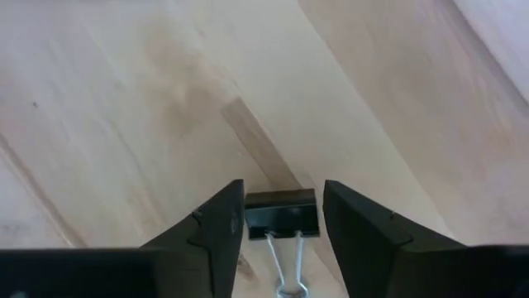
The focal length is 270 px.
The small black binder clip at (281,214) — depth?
112 mm

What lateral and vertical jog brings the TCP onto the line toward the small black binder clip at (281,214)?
left by 3 mm, down by 10 mm

